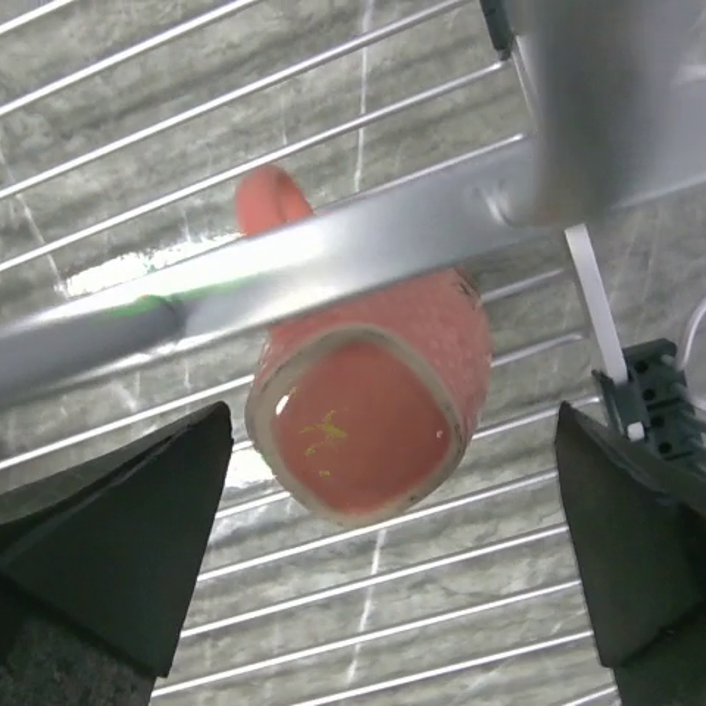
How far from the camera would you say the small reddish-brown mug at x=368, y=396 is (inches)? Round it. 5 in.
